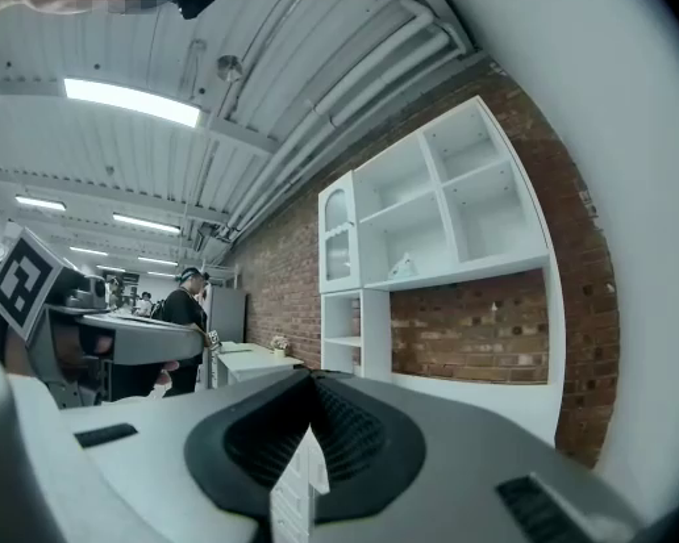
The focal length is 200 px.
Under 3.9 m from the camera, point (137, 172)? -> Yes.
Relative to the camera, is point (138, 170) farther off than point (261, 95)? -> Yes.
Let me know the depth of point (190, 196). Report lengths in meters. Roughly is fine. -> 2.5 m.
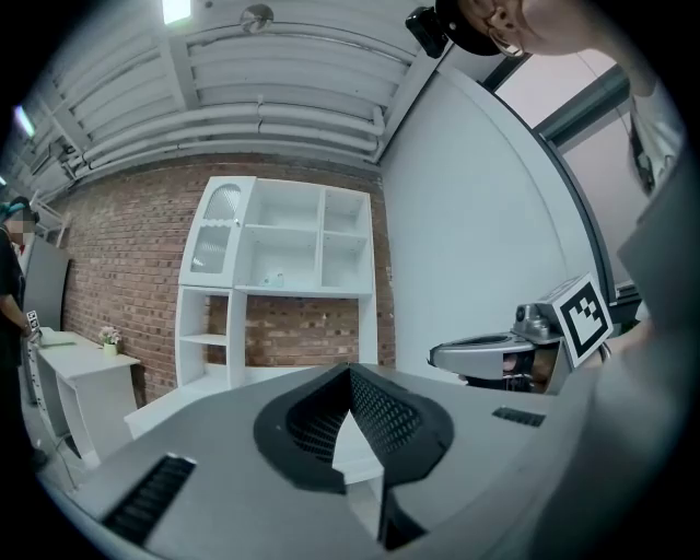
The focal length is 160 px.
Under 3 m from the camera, point (311, 137)? -> Yes.
Relative to the camera, is point (383, 224) farther off than point (420, 235)? -> Yes.
Let me know the depth of point (254, 272). Report lengths in meters. Roughly is fine. -> 0.9 m.
